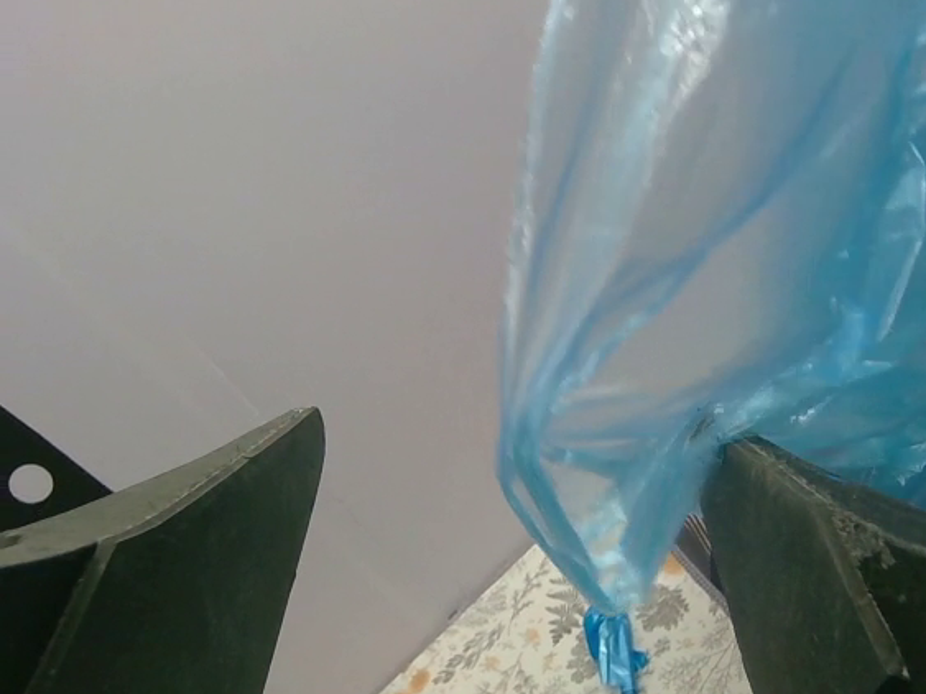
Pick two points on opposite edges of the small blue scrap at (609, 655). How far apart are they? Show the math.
Physical span ≈ 4.4 cm
Edge pixels: (595, 661), (633, 645)
Span in the image = √((633 - 595)² + (661 - 645)²) = 41 px
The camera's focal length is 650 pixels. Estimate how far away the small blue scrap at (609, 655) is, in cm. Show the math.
Depth = focal length × physical span / span in the image = 650 × 4.4 / 41 = 69.8 cm
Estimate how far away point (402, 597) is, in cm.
81.7
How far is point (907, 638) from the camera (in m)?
0.07
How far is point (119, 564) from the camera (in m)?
0.07
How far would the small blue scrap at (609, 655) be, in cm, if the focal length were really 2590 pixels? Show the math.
Depth = focal length × physical span / span in the image = 2590 × 4.4 / 41 = 278.0 cm
